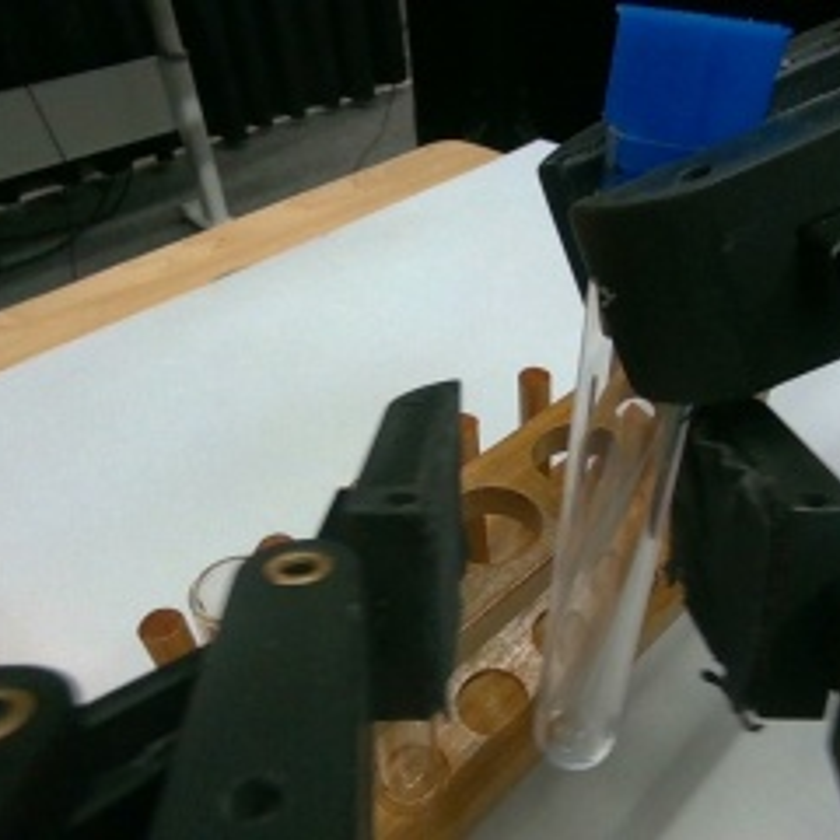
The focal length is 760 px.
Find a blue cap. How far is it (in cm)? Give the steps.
Location: (694, 71)
Endpoints: (611, 89), (764, 109)
Size in pixels = sqrt((764 - 611)^2 + (109 - 89)^2) = 154 px
Physical size ≈ 1.5 cm
Depth = focal length * physical size / size in pixels = 760 * 1.5 / 154 = 7.4 cm
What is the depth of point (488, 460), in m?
0.182
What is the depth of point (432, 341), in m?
0.371
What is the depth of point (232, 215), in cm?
182.7
